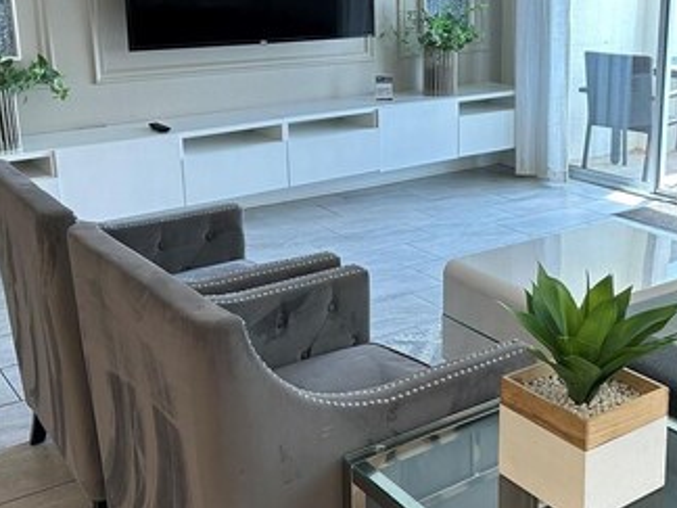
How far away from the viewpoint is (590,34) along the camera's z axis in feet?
17.8

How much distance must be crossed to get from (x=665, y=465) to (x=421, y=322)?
2.01 m

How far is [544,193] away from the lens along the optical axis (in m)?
5.37

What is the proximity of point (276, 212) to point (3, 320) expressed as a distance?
69.1 inches

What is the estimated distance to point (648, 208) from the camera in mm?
4991

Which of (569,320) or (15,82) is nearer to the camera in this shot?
(569,320)

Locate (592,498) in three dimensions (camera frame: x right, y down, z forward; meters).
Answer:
(0.40, 0.39, 1.44)

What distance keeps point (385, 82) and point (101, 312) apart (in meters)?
3.62

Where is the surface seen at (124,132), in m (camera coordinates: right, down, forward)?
(-1.06, -0.61, 4.60)

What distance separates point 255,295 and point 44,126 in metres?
2.77

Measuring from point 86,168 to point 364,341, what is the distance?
2331 mm

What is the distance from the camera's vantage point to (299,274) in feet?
8.16

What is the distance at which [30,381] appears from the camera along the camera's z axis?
261cm

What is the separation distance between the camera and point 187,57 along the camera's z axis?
4.89 m

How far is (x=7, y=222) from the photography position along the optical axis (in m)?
2.35

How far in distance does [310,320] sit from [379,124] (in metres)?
2.92

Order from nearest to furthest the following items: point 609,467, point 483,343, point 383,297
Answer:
point 609,467 < point 483,343 < point 383,297

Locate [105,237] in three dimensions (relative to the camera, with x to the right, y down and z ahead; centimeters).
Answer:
(-47, -4, 189)

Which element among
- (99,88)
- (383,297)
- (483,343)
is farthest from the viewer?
(99,88)

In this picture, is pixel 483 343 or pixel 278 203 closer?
pixel 483 343

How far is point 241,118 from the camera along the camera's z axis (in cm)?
489

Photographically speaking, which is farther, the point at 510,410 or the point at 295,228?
the point at 295,228

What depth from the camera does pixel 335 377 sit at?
2.21m
